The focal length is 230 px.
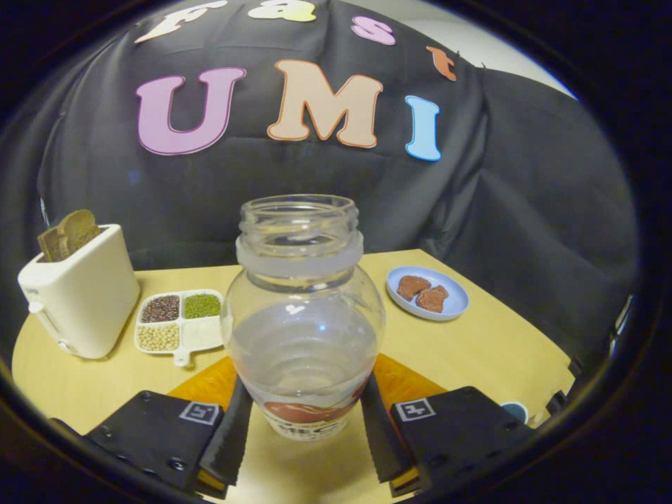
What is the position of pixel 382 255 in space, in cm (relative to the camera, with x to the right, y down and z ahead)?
(13.9, 1.2, 67.5)

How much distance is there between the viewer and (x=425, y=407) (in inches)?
2.54

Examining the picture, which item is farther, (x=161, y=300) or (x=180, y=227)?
(x=180, y=227)

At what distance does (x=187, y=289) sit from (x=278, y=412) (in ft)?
1.235

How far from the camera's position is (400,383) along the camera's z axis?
0.299 ft

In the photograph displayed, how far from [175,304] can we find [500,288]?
1.150 m

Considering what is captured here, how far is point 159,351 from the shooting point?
0.201m

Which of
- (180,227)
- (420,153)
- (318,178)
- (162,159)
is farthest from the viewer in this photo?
(420,153)

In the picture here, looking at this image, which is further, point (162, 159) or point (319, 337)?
point (162, 159)

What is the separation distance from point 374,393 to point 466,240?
3.397 feet

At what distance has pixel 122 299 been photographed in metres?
0.226

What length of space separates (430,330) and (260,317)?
38.4 centimetres

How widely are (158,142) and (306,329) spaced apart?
60.5 cm

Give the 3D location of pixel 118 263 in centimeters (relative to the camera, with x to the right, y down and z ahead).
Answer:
(-32.1, 1.5, 22.6)

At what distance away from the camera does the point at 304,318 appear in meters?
0.074

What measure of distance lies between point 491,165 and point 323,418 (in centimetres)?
116.4

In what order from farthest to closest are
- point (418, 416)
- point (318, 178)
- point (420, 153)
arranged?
point (420, 153) > point (318, 178) > point (418, 416)

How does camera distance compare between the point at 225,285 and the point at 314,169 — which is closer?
the point at 225,285

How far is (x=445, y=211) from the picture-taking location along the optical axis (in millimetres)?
851

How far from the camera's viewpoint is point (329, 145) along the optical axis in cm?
56.6

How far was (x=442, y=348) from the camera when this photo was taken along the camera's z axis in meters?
0.322

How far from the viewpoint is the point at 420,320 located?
1.301ft

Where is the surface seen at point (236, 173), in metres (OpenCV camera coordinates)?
(-0.241, -0.228, 0.500)
